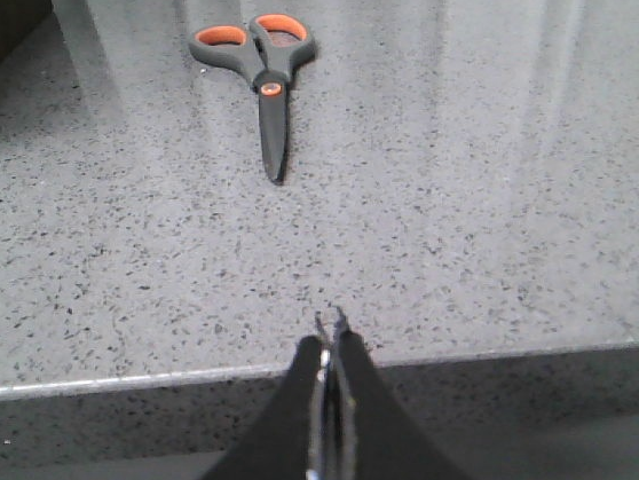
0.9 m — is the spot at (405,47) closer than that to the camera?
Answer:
Yes.
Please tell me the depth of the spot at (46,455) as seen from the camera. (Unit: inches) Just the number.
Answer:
7.0
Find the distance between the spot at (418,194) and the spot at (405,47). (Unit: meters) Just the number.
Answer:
0.169
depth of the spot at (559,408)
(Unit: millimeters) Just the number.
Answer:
177
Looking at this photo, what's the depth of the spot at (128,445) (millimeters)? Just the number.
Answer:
177
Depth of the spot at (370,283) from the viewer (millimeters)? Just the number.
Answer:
191
